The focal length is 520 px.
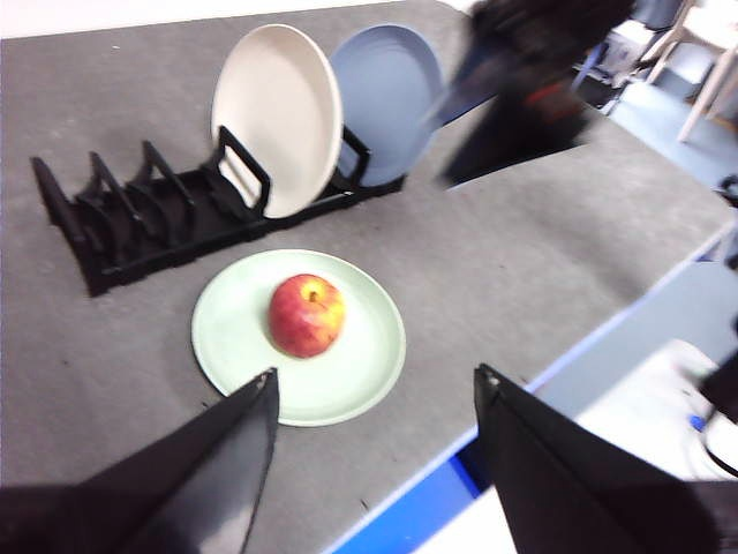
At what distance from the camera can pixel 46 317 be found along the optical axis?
472 millimetres

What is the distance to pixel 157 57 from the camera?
2.544 ft

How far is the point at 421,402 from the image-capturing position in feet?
1.66

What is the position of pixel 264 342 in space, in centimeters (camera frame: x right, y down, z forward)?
(-10.8, 6.2, 50.3)

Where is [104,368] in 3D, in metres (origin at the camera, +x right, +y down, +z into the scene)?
(-0.236, 0.079, 0.455)

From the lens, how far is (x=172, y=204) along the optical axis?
0.58m

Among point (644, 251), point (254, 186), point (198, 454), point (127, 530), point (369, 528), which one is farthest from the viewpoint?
point (644, 251)

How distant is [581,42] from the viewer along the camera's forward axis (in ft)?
1.03

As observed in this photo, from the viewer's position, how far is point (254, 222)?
0.58 meters

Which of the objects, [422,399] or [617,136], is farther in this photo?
[617,136]

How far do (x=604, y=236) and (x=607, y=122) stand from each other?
336mm

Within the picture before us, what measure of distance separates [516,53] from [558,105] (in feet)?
0.14

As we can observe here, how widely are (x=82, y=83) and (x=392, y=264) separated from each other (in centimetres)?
48.0

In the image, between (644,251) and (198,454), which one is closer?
(198,454)

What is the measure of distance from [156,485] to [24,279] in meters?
0.51

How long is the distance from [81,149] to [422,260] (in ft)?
1.39

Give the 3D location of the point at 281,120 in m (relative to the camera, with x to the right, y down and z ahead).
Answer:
(-0.107, -0.175, 0.585)

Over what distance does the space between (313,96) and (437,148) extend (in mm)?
293

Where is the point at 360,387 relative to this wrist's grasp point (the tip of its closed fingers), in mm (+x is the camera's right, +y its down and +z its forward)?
(-16, 76, 360)

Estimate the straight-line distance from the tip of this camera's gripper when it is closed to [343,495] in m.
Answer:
0.34

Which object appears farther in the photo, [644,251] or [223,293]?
[644,251]

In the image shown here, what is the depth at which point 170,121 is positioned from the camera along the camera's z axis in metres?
0.69

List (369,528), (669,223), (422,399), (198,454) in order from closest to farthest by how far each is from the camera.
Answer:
(198,454), (369,528), (422,399), (669,223)

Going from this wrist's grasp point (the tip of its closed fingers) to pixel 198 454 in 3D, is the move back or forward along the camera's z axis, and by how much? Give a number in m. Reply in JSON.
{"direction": "back", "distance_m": 0.045}

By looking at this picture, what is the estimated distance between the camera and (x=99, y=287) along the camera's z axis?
49.3 centimetres

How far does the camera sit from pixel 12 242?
0.51 meters

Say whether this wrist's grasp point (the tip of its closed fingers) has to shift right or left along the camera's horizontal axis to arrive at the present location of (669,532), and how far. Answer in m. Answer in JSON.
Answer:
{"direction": "right", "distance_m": 0.033}
